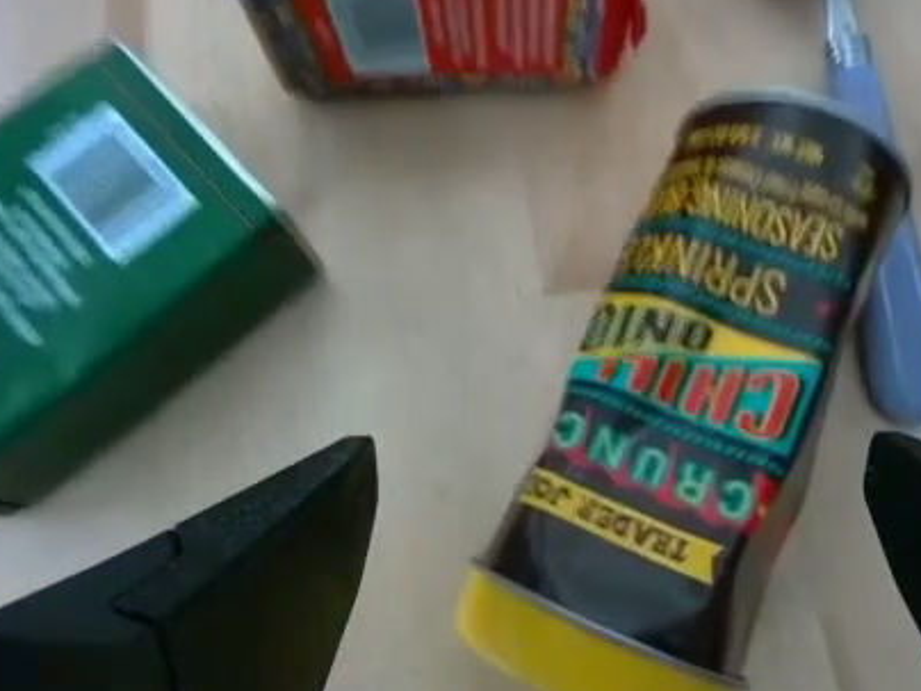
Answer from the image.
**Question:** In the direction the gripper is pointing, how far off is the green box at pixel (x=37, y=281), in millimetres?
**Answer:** ~38 mm.

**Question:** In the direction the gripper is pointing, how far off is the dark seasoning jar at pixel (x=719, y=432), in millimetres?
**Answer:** ~7 mm.

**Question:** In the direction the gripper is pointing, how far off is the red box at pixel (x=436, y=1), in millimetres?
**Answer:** ~79 mm.

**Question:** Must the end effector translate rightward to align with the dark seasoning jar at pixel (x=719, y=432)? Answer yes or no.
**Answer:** Yes.

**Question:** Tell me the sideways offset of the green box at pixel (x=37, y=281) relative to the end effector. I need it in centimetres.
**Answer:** Left by 10.9 cm.

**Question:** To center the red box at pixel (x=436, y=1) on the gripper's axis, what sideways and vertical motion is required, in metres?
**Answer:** Left by 0.036 m / up by 0.069 m.

